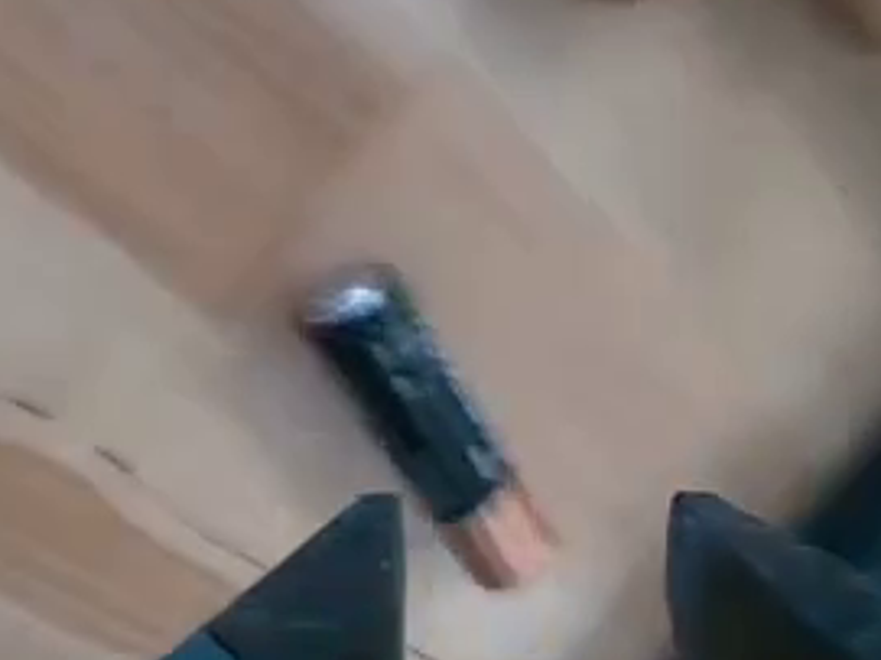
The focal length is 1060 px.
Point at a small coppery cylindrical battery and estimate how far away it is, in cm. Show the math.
Position in the image: (362, 326)
Opposite edges: (389, 454), (471, 400)
Size in the image = √((471 - 389)² + (454 - 400)²) = 98 px
True size ≈ 1.3 cm
Distance from the camera = focal length × true size / size in the image = 1060 × 1.3 / 98 = 14.1 cm
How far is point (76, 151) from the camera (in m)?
0.12
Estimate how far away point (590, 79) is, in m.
0.13
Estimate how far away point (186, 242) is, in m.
0.12
